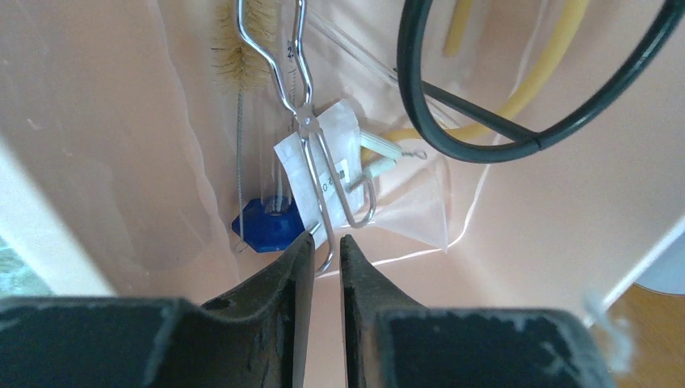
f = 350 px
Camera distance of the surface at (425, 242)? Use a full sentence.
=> From the viewpoint of this photo, the surface at (425, 242) is 289 mm away.
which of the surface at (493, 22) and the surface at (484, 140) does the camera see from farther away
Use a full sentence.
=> Between the surface at (493, 22) and the surface at (484, 140), the more distant from the lens is the surface at (484, 140).
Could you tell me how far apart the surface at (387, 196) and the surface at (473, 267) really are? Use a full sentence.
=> Going straight from the surface at (387, 196) to the surface at (473, 267) covers 86 mm.
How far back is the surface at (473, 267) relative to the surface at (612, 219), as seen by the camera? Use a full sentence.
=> Behind the surface at (612, 219), at a greater camera distance, sits the surface at (473, 267), by 109 mm.
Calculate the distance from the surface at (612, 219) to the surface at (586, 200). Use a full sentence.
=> A string stretched from the surface at (612, 219) to the surface at (586, 200) would measure 15 mm.
